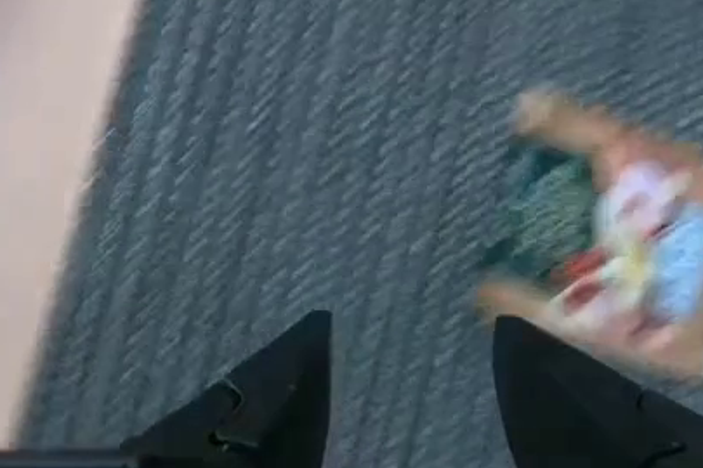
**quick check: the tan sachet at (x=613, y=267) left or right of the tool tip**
right

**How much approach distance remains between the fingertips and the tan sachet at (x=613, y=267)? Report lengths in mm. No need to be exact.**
~55mm

